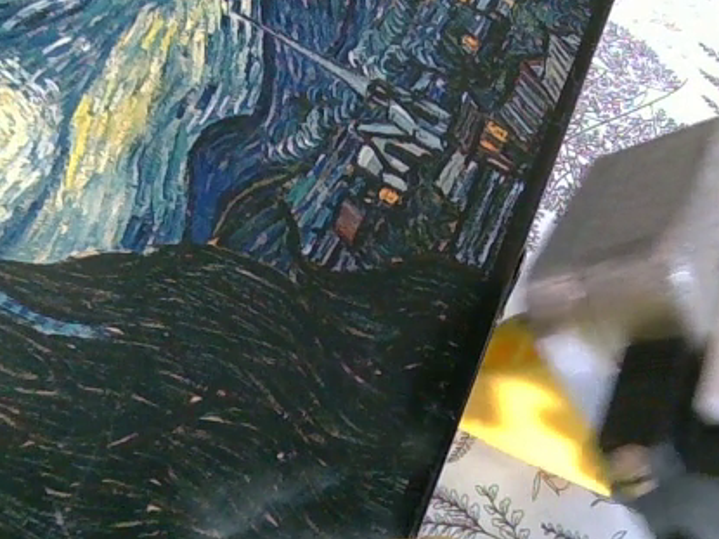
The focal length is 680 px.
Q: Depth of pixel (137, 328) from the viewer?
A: About 9.6 centimeters.
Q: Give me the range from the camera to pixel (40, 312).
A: About 9.3 centimeters.
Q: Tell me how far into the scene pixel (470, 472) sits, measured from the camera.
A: About 19.7 centimeters.
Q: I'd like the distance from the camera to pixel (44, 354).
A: About 9.1 centimeters.
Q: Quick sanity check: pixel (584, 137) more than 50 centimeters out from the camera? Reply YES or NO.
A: NO.
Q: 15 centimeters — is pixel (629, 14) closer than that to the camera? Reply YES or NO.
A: NO.
